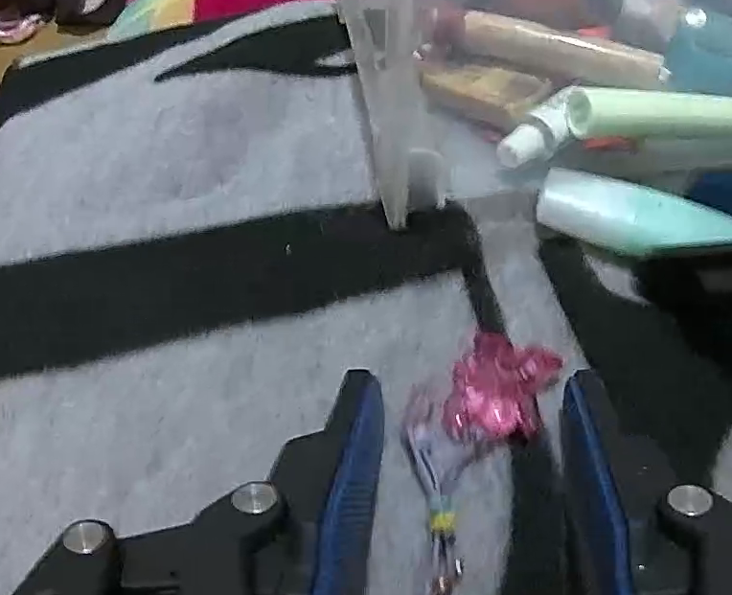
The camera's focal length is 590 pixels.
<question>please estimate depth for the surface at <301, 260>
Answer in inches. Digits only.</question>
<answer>6.2</answer>
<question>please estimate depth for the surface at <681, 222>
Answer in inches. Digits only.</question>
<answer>5.6</answer>
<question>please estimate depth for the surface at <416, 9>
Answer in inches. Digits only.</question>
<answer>4.5</answer>
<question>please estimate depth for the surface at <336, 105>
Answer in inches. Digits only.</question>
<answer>8.0</answer>
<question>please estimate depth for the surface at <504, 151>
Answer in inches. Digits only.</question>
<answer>6.2</answer>
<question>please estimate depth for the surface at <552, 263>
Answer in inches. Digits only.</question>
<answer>6.1</answer>
